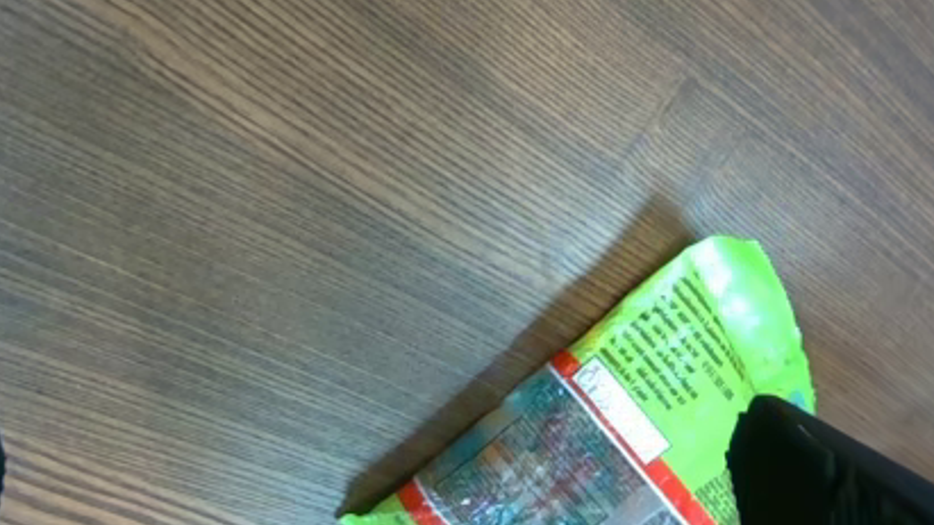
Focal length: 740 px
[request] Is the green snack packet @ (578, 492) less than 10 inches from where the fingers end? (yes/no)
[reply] Yes.
